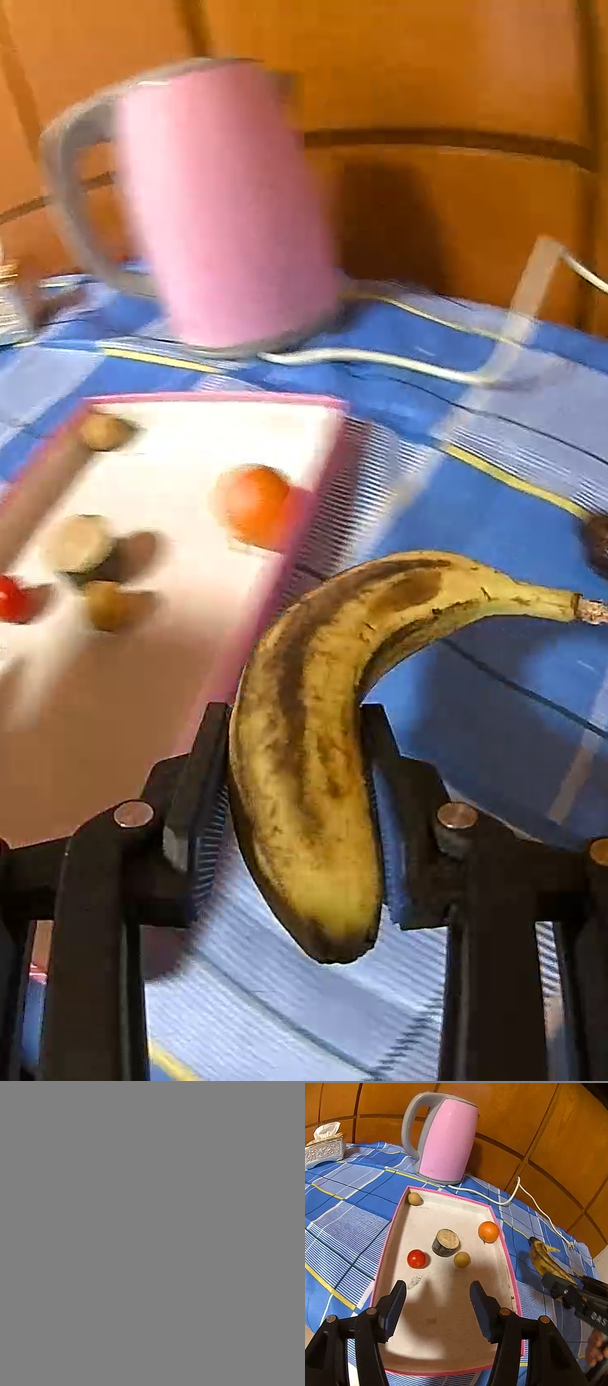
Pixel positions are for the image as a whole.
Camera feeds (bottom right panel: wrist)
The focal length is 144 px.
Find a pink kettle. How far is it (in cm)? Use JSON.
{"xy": [445, 1139], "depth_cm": 26.3}
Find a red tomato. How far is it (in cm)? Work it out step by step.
Location: (416, 1259)
Opposite edges: (406, 1259), (426, 1259)
Size in the image = 426 - 406 = 20 px
Physical size ≈ 2.5 cm
Depth = focal length · physical size / size in the image = 144 · 2.5 / 20 = 18.0 cm
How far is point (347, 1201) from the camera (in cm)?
25.0
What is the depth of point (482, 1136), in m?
0.376
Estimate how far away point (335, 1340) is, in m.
0.047
